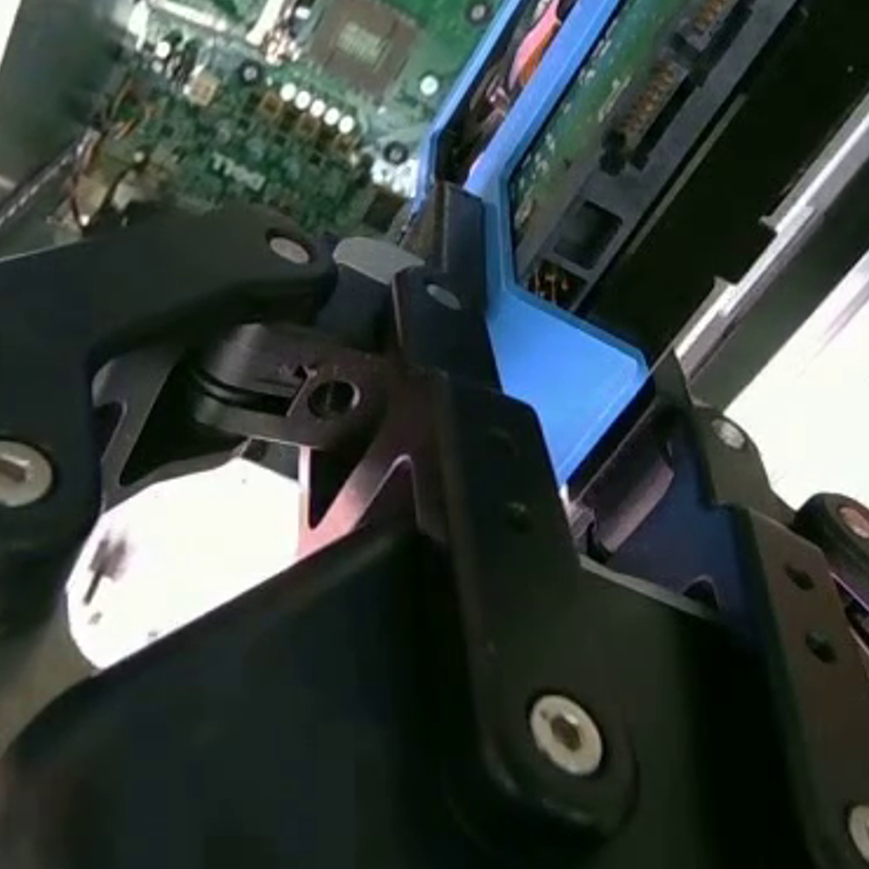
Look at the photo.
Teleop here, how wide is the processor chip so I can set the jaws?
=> 4.2cm.
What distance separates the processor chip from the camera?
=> 41.0cm.
